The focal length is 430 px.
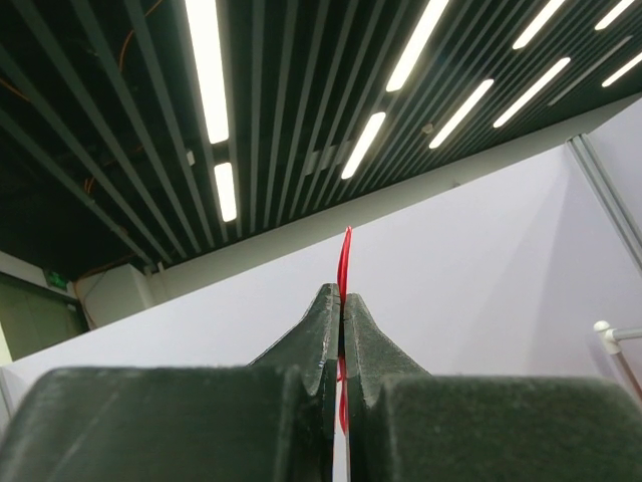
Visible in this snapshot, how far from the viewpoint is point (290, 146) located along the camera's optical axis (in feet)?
9.696

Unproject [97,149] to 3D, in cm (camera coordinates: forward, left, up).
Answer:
(226.8, 113.7, 46.8)

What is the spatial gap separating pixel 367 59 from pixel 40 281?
254.9cm

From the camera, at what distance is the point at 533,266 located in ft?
2.836

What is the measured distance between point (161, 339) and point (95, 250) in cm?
287.1

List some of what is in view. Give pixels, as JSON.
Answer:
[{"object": "red cable", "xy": [345, 256]}]

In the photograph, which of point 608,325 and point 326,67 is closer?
point 608,325

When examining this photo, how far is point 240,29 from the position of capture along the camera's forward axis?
1.923 metres

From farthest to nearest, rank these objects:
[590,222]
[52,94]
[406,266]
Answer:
[52,94] > [590,222] > [406,266]

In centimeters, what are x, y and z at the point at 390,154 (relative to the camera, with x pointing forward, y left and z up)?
(363.4, -59.1, 72.9)

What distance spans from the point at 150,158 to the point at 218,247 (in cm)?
168.4

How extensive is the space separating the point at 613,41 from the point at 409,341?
3.681 m

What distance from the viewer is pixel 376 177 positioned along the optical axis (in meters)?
3.971

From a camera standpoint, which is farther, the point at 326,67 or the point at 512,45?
the point at 512,45

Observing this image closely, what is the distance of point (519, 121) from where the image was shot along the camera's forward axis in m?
3.927

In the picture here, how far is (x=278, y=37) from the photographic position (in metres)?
2.037

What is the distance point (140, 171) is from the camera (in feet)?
8.440

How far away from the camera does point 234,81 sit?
220.9cm
